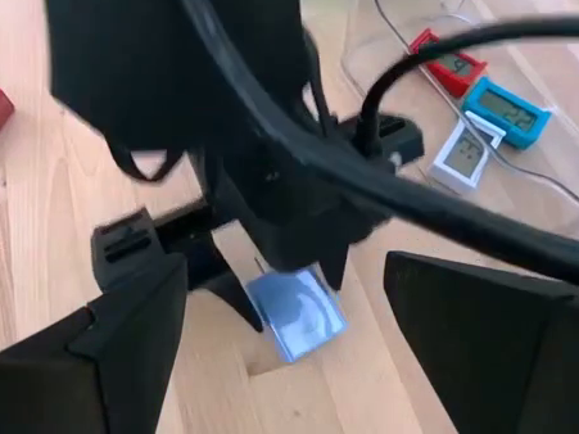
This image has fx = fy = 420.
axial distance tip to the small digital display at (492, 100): 261 mm.
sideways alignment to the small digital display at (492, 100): 190 mm right.
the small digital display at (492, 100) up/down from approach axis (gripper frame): 11 mm up.
